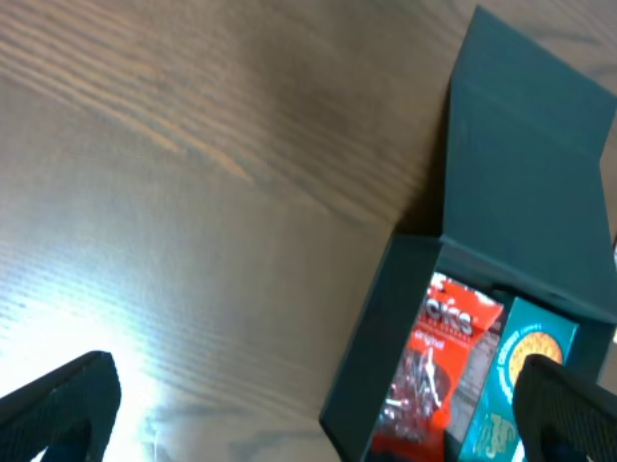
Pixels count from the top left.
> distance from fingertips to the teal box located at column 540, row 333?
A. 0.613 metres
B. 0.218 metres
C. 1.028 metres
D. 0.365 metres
D
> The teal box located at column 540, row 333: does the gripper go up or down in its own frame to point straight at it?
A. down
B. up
A
